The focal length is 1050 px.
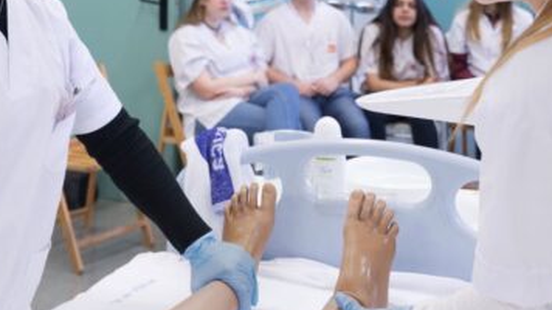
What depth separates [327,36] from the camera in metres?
4.89

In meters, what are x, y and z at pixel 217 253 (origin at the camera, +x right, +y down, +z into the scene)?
(-0.10, 0.16, 1.73)

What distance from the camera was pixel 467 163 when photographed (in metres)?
1.97

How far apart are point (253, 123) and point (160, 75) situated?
0.44 metres

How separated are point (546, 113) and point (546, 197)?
7cm

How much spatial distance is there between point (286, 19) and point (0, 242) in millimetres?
3596

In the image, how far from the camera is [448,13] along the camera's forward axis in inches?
266

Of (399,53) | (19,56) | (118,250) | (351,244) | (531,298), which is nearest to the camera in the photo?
(531,298)

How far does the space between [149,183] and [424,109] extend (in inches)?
19.2

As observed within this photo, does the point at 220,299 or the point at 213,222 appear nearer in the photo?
the point at 220,299

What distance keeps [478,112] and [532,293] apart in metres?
0.17

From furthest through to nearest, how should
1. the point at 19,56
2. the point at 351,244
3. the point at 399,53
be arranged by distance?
1. the point at 399,53
2. the point at 351,244
3. the point at 19,56

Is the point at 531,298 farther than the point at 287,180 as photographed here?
No

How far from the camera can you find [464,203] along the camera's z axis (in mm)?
2278

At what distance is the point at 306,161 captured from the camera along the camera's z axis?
6.88ft

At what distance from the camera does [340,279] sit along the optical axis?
1.74 metres

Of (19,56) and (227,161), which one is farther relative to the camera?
(227,161)

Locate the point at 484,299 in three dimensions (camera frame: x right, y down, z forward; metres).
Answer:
(0.22, 0.15, 1.15)

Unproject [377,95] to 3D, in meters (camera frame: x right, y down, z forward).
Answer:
(0.14, -0.08, 1.49)

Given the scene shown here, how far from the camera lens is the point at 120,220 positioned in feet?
14.8

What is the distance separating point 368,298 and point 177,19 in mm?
3143

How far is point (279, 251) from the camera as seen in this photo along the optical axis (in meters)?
2.13

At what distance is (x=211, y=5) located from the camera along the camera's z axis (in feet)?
14.4
